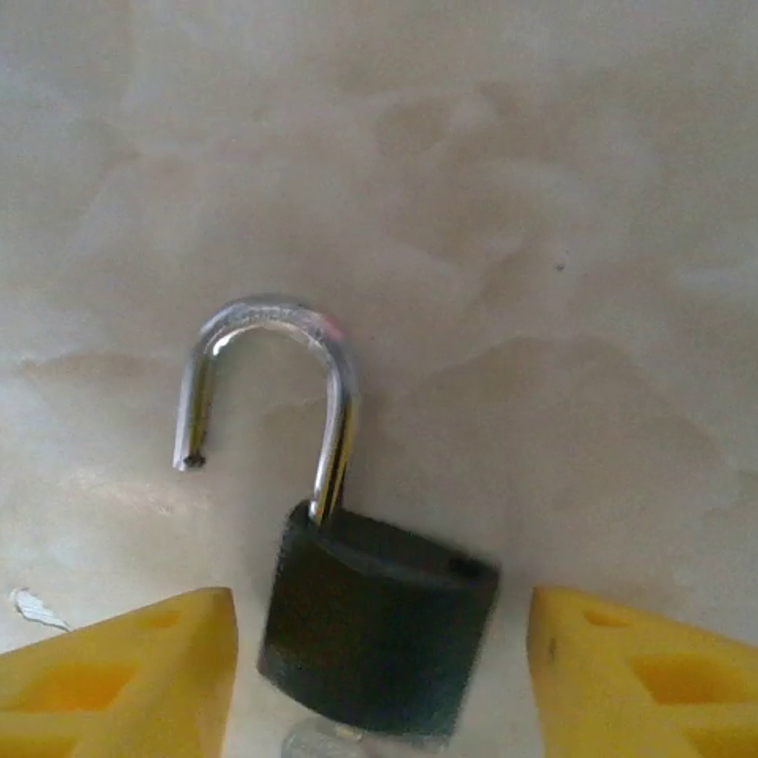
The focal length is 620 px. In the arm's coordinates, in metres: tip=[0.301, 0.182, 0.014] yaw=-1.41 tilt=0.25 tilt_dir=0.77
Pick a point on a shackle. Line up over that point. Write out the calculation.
Shackle: pixel (270, 313)
Where the gripper would land: (381, 620)
Gap right in the picture ≈ -0.017 m
Gap up in the picture ≈ 0.045 m
Picture right, in the arm's axes = (cos(yaw), sin(yaw)) = (cos(-1.41), sin(-1.41)) = (0.160, -0.987)
Picture up, in the arm's axes = (-sin(yaw), cos(yaw)) = (0.987, 0.160)
Move = gap right * picture right + gap up * picture up = -0.017 * (0.160, -0.987) + 0.045 * (0.987, 0.160) = (0.042, 0.024) m
New position = tip + move = (0.301, 0.182) + (0.042, 0.024) = (0.343, 0.206) m
Distance to move = sqrt(0.042^2 + 0.024^2) = 0.048 m
Lined up before moving (within 0.02 m)? 0.048 >= 0.02, so no
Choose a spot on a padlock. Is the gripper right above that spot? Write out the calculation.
Padlock: pixel (375, 619)
Where the gripper would land: (381, 620)
Gap right in the picture ≈ 0.000 m
Gap up in the picture ≈ 0.004 m
Picture right, in the arm's axes = (cos(yaw), sin(yaw)) = (cos(-1.41), sin(-1.41)) = (0.160, -0.987)
Picture up, in the arm's axes = (-sin(yaw), cos(yaw)) = (0.987, 0.160)
Move = gap right * picture right + gap up * picture up = 0.000 * (0.160, -0.987) + 0.004 * (0.987, 0.160) = (0.004, 0.001) m
New position = tip + move = (0.301, 0.182) + (0.004, 0.001) = (0.305, 0.183) m
Distance to move = sqrt(0.004^2 + 0.001^2) = 0.004 m
Lined up (within 0.02 m)? 0.004 < 0.02, so yes
